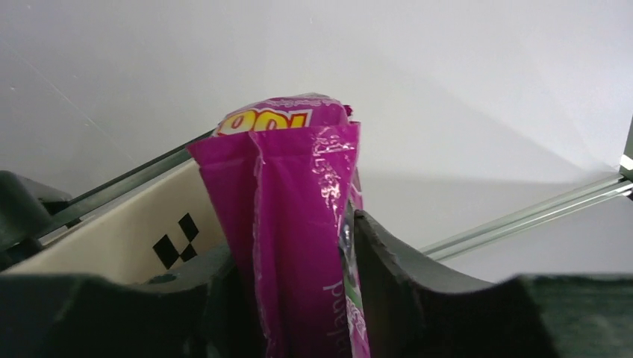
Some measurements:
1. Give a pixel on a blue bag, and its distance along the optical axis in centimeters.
Not in this picture.
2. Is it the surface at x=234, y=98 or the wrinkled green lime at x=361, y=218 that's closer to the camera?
No wrinkled green lime in view.
3. Find the bag. Give the pixel, then the depth in centimeters.
x=298, y=216, 7.5 cm
4. Find the depth of the surface at x=281, y=39. Give it in centimeters.
37.6
